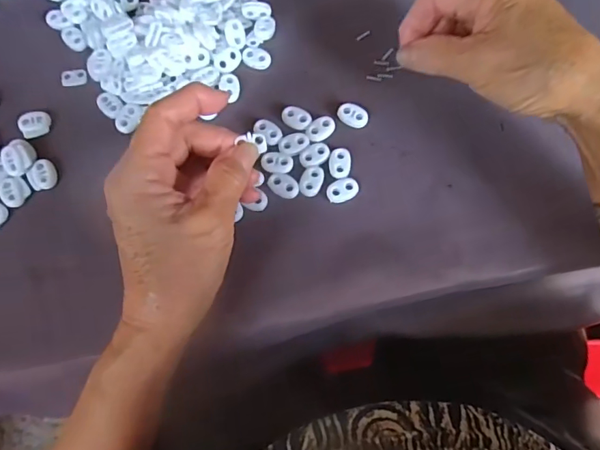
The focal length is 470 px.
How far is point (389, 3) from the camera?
0.377 m

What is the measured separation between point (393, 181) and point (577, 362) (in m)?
0.229

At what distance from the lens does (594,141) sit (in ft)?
0.857

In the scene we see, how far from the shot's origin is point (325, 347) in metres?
0.394

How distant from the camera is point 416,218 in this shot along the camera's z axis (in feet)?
1.054

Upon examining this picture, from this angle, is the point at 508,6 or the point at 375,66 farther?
the point at 375,66

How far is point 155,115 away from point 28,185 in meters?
0.156

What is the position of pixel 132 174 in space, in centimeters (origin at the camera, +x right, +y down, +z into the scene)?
(-8.3, -2.5, 23.5)

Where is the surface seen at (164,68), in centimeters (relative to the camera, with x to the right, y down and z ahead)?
(-9.9, -11.4, 34.9)

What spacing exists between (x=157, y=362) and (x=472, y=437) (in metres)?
0.195

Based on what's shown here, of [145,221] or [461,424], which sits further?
[461,424]

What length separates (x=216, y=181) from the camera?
0.823 ft

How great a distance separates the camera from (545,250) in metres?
0.310

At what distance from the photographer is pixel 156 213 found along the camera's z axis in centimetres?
23.6

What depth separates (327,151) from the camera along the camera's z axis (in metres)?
0.337

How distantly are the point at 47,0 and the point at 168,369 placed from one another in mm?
321

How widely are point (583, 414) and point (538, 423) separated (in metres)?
0.054

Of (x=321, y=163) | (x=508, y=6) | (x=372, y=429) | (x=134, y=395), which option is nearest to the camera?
(x=134, y=395)

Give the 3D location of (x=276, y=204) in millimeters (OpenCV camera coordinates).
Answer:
(-17, -14, 327)

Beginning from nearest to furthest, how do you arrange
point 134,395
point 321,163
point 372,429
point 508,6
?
point 134,395
point 508,6
point 372,429
point 321,163

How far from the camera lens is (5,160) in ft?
1.099

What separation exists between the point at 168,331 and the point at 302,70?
22.6cm
